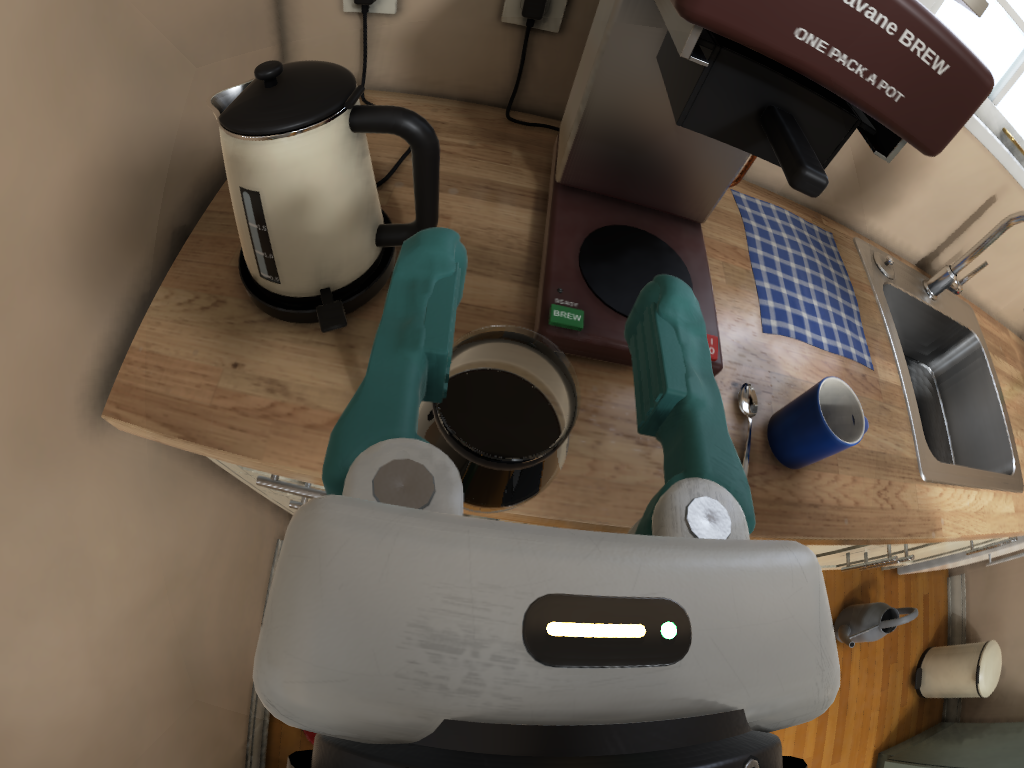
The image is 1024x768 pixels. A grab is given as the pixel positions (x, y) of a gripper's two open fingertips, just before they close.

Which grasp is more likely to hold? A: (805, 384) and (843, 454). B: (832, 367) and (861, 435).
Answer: A

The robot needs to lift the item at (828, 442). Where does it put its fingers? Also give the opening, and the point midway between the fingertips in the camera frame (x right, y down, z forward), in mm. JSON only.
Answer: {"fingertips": [[806, 385], [840, 457]], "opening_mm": 90, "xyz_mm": [343, 40, 434]}

